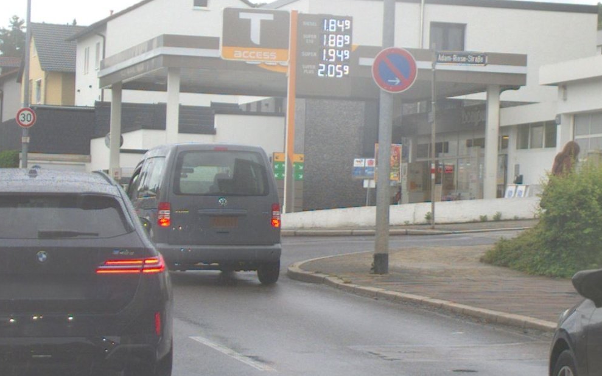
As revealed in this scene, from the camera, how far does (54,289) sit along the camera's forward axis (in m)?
12.9

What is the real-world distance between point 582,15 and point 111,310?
64.9 meters

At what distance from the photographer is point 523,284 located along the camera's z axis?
2535cm

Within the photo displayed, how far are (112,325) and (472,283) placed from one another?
1316 cm

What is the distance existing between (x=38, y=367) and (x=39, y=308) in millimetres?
356

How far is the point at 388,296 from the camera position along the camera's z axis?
24036mm

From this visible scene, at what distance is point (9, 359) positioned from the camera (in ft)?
42.0

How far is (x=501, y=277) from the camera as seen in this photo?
1067 inches

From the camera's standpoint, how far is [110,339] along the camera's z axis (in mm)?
12895

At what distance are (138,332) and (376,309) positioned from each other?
365 inches

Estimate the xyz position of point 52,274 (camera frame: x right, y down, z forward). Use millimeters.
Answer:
(-1532, 528, 12826)

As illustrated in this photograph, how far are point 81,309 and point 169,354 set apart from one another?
0.62 m

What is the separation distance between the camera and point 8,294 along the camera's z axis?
12.8m

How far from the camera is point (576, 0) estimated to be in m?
76.3

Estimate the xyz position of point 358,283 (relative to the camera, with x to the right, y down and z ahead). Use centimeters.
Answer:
(73, 121, 2649)

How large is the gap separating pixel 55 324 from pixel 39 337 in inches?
6.8

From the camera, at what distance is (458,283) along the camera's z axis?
84.6 feet

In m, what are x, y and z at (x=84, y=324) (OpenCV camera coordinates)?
(-1.35, 0.85, 12.95)
